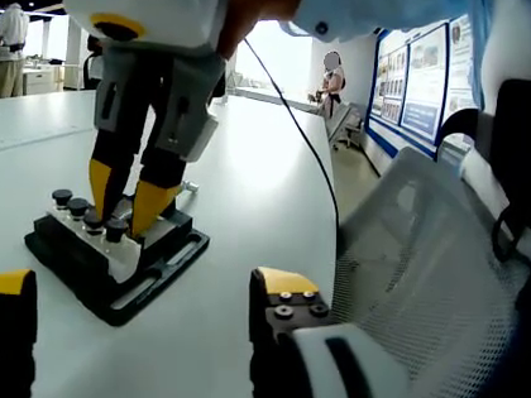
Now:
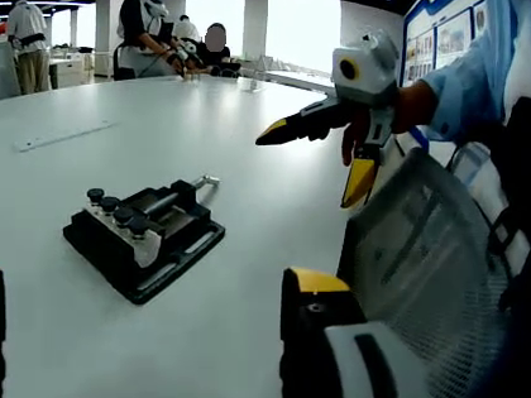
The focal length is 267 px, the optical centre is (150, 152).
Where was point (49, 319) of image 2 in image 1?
hidden
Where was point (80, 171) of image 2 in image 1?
[46, 175]
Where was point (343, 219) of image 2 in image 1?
[332, 223]
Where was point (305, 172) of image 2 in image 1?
[288, 179]
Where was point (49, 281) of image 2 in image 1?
hidden
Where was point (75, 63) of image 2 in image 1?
[45, 74]
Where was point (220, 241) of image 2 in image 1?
[205, 252]
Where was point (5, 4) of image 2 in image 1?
out of view
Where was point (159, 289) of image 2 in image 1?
[139, 309]
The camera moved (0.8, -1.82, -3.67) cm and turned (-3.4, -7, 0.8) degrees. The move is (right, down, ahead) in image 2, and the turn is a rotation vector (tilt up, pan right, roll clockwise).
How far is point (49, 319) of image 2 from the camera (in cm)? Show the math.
In image 1: hidden, so can't triangulate
Estimated depth ≈ 19.0 cm
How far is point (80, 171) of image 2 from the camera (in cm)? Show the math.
In image 1: (46, 175)
Lens distortion: too large to triangulate
Estimated depth ≈ 45.2 cm
